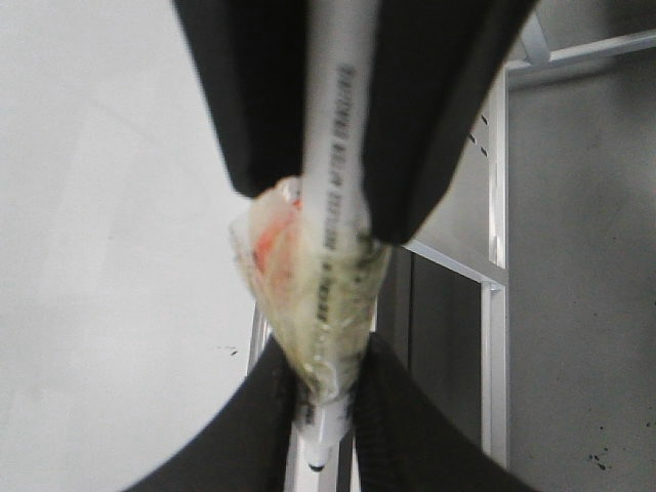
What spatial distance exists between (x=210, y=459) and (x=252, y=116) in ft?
0.146

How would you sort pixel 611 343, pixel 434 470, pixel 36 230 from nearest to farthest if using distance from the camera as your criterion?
1. pixel 434 470
2. pixel 36 230
3. pixel 611 343

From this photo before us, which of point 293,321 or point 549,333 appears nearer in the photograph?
point 293,321

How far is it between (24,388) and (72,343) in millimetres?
17

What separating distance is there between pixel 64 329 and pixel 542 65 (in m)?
0.959

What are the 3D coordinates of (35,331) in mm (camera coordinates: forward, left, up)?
(143, 82, -30)

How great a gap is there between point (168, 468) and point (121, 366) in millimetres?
114

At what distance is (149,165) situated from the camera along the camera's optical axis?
17.6 cm

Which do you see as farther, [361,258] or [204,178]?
[204,178]

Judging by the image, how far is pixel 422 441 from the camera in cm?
7.3

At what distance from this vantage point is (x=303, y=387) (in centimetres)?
9.7

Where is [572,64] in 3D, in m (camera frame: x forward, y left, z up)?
(0.930, -0.444, 0.294)

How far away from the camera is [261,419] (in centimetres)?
7.6

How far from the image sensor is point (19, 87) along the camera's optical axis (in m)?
0.141

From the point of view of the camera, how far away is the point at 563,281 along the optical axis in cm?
87.5

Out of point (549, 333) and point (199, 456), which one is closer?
point (199, 456)

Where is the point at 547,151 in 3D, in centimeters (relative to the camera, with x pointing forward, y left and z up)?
(92.3, -39.7, 13.5)

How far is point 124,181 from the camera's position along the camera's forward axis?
0.550 ft

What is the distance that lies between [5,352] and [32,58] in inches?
3.19

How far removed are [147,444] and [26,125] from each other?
0.358 ft

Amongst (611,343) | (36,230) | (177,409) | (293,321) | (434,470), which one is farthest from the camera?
(611,343)

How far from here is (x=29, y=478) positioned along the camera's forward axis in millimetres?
140

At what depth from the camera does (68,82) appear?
0.499ft
